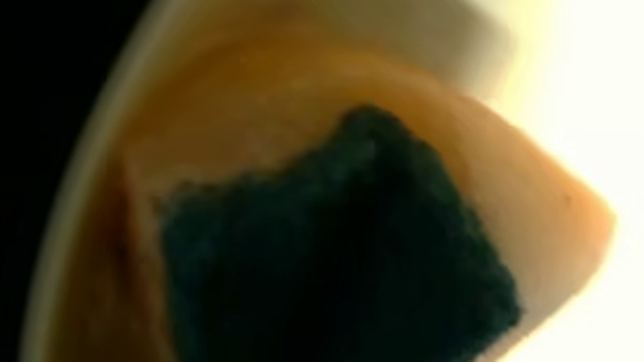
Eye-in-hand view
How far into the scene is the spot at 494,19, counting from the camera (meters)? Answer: Approximately 0.090 m.
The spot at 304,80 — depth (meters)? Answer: Approximately 0.076 m.
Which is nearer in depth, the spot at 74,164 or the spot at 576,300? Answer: The spot at 74,164.
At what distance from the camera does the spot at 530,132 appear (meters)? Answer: Approximately 0.100 m.
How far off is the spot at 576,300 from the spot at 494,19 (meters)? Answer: Approximately 0.051 m.
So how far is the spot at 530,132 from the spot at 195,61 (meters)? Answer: Approximately 0.050 m.
